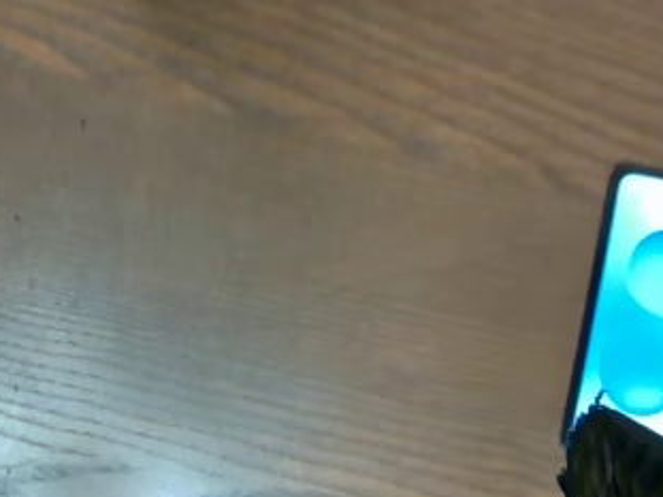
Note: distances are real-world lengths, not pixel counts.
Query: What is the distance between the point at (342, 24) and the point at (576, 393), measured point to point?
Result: 238 mm
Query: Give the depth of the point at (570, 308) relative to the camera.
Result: 399 mm
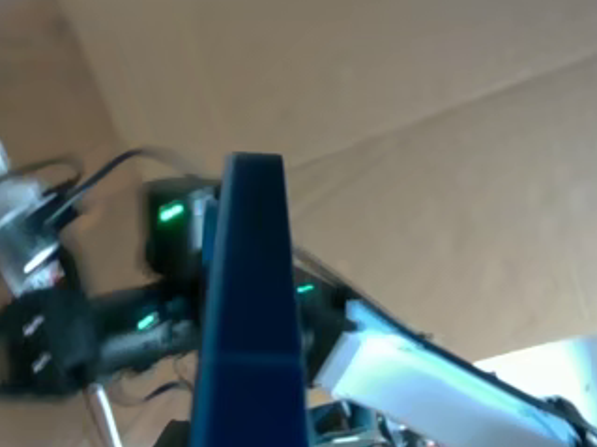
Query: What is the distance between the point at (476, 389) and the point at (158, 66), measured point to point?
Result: 681 mm
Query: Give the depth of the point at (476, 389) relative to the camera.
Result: 419 mm
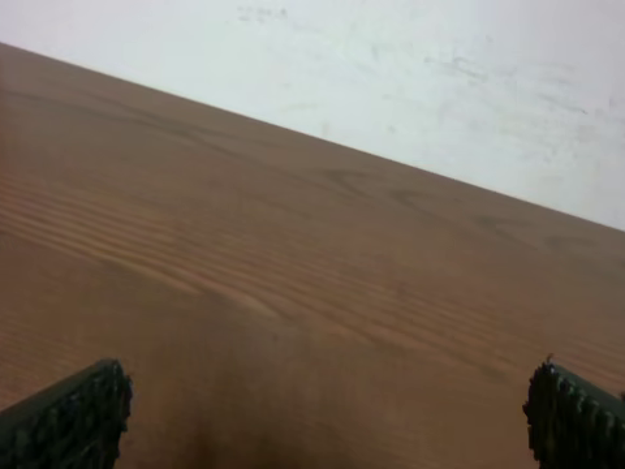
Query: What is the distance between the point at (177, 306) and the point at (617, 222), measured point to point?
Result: 623 mm
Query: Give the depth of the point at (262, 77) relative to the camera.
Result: 581 mm
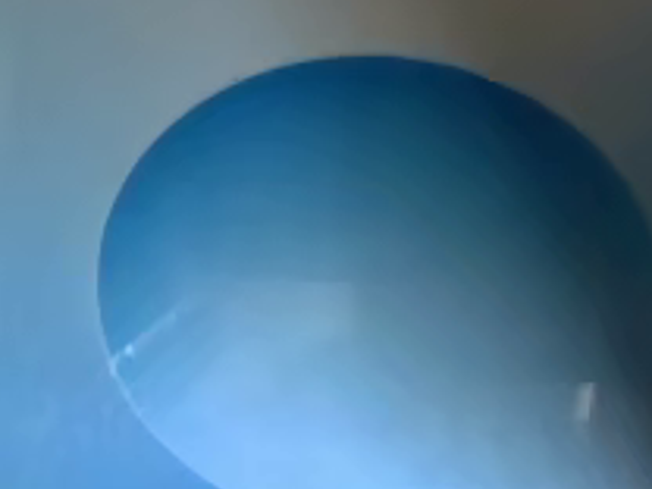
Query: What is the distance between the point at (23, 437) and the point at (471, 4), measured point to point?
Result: 51 mm
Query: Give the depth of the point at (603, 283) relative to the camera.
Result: 76 mm
